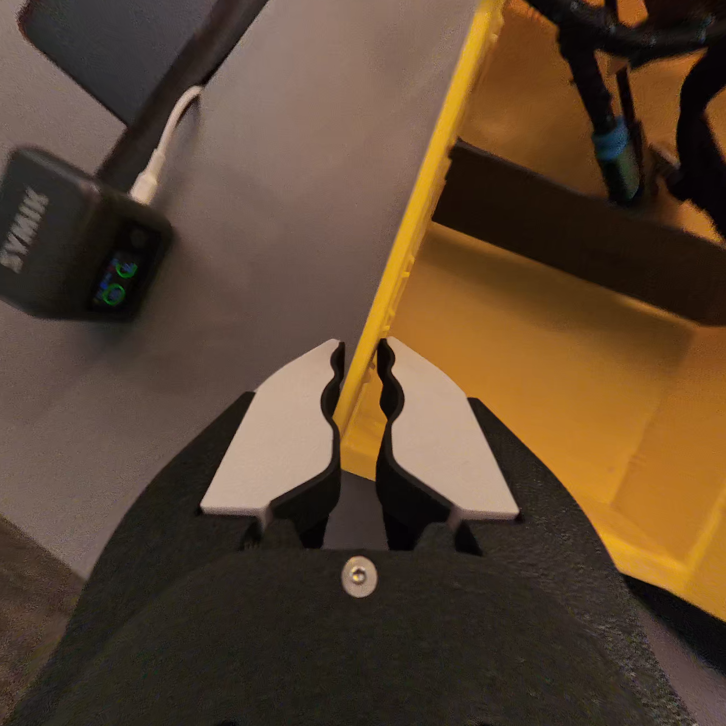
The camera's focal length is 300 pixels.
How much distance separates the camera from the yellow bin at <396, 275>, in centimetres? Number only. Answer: 10.4
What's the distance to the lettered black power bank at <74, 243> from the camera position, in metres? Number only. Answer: 0.145
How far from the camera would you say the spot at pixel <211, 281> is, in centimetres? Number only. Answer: 20.2
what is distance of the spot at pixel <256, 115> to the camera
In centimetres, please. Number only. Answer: 19.2
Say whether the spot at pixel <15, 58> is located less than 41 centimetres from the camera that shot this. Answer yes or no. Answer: yes
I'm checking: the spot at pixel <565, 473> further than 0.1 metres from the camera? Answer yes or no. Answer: yes
